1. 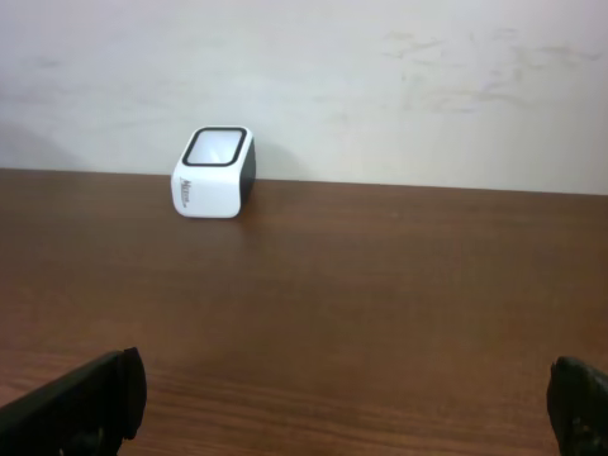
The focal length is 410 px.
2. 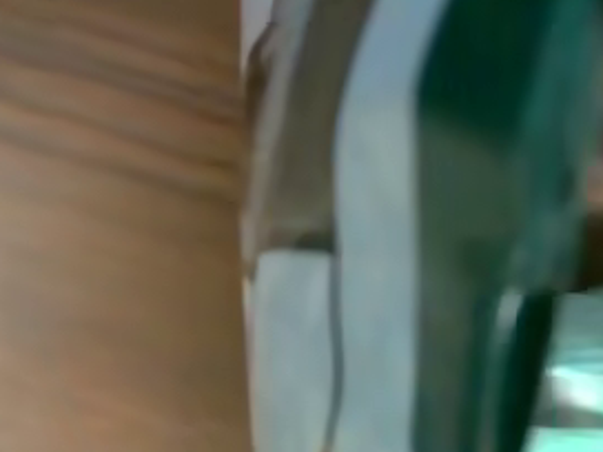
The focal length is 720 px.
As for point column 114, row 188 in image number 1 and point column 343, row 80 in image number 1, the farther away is point column 114, row 188 in image number 1.
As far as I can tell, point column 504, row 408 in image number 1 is 11 inches from the camera.
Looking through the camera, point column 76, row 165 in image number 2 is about 7 inches away.
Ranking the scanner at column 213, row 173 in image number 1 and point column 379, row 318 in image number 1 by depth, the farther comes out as the scanner at column 213, row 173 in image number 1.
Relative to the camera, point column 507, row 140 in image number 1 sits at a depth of 22 inches.
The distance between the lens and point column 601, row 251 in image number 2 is 6 inches.
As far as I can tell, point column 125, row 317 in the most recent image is 8 inches from the camera.
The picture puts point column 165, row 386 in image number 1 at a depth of 12 inches.
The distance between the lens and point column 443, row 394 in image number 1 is 11 inches.
